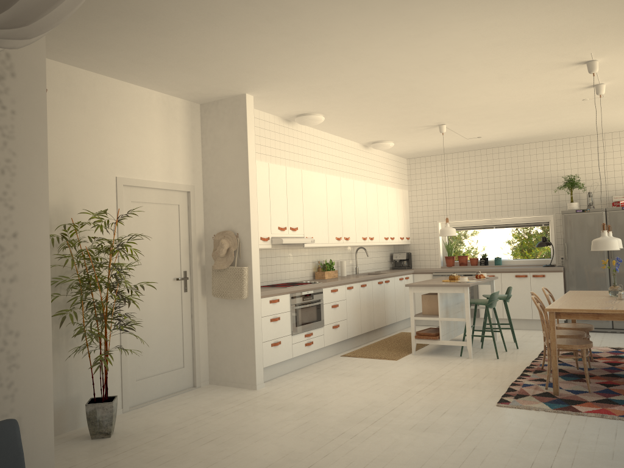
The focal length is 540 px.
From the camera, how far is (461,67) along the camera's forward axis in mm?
4808

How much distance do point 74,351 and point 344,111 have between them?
3745 mm

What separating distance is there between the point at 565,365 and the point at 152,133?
4.80 m

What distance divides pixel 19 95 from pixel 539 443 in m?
3.58

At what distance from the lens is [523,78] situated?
5.20 m

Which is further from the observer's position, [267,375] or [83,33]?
[267,375]

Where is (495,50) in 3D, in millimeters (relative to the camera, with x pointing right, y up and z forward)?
(1501, 1468, 4429)

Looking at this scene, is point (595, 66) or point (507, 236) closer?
point (595, 66)

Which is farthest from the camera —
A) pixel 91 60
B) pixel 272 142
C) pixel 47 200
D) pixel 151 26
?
pixel 272 142

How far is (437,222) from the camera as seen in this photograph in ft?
30.8

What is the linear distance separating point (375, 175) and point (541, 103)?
291 cm

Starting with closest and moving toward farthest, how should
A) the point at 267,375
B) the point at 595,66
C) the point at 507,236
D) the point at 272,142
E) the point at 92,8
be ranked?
the point at 92,8 < the point at 595,66 < the point at 267,375 < the point at 272,142 < the point at 507,236

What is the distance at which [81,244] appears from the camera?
437 cm

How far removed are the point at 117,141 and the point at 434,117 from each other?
12.5 feet

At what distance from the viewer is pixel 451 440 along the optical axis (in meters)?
3.66

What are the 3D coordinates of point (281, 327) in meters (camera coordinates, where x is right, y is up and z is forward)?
(-0.32, -1.03, 5.73)

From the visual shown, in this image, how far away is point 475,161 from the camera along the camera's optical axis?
9.07m

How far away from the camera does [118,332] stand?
4627mm

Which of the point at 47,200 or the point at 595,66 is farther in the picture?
the point at 595,66

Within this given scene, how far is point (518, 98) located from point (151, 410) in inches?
193

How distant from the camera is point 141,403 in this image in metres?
4.83

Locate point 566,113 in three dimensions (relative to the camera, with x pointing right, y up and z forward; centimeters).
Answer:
(315, 145, 669)

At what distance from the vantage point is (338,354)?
6801 mm
